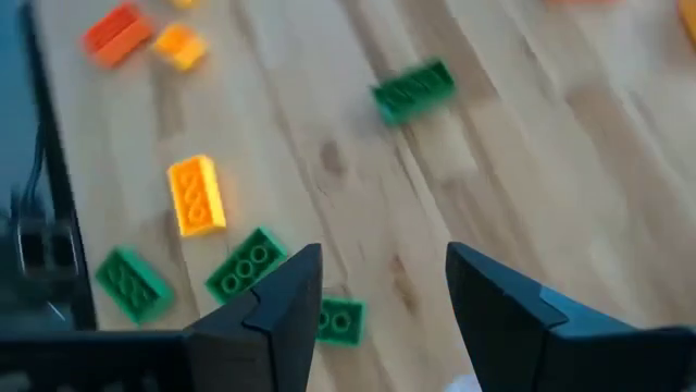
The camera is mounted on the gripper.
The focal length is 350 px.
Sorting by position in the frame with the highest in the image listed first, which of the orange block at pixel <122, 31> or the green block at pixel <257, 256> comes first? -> the orange block
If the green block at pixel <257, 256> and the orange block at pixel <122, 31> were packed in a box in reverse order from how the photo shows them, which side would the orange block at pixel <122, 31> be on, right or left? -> right
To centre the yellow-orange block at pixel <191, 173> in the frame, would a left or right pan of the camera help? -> left
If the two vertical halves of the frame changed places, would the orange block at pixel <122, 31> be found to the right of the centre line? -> yes
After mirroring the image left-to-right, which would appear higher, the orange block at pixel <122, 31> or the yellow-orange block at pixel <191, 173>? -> the orange block
